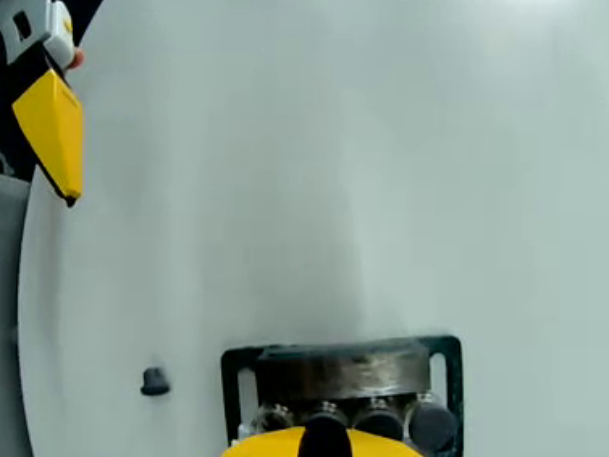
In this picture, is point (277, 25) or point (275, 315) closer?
point (275, 315)

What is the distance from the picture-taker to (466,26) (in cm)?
24.8

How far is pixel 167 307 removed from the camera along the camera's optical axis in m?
0.199

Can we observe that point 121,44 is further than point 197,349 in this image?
Yes

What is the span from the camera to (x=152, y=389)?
6.81 inches

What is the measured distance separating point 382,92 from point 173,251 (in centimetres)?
17.9

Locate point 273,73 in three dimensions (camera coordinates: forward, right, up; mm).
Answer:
(242, -24, 119)

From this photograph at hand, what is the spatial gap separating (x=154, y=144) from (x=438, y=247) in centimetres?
21.0

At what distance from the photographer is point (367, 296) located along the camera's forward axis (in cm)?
19.1

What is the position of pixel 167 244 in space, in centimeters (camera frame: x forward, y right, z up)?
(21.1, -8.9, -0.9)

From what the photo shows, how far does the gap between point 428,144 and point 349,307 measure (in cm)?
12.0

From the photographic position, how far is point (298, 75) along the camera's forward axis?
0.786 ft

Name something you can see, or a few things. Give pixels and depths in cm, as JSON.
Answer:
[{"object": "vials", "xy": [377, 419], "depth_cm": 11.3}]

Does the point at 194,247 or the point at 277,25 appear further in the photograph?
the point at 277,25

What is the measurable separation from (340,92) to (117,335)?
0.226 m

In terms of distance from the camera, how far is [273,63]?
9.65 inches

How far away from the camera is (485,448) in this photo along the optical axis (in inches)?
6.21

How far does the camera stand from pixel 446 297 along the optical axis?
0.187 metres
